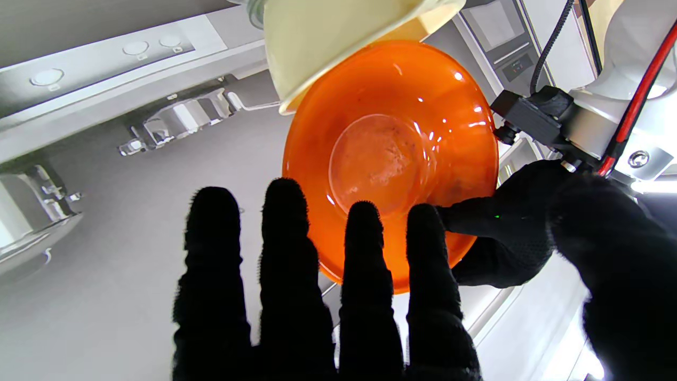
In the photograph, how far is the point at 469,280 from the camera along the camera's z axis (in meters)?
0.25

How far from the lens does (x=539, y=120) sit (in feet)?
0.62

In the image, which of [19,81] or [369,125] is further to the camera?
[19,81]

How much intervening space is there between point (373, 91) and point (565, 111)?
0.439ft

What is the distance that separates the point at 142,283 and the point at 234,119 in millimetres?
242

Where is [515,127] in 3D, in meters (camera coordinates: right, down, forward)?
(0.126, -0.045, 0.203)

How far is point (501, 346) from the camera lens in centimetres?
65.0

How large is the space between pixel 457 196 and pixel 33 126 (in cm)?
46.6

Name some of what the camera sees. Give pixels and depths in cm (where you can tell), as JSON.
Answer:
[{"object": "funnel", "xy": [340, 40]}, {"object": "bowl", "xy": [391, 158], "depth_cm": 25.1}]

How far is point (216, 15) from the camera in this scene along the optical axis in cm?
43.3

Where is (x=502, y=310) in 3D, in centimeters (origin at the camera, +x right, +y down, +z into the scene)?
(37.7, 27.7, 65.9)

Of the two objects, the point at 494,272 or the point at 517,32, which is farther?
the point at 517,32

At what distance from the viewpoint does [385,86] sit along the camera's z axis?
0.23 meters

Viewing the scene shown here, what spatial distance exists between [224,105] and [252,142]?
63 mm

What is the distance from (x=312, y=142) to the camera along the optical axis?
215 mm

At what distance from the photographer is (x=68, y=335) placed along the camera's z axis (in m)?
0.33

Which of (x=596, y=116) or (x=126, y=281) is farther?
(x=126, y=281)

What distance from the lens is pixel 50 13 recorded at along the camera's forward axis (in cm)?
28.8
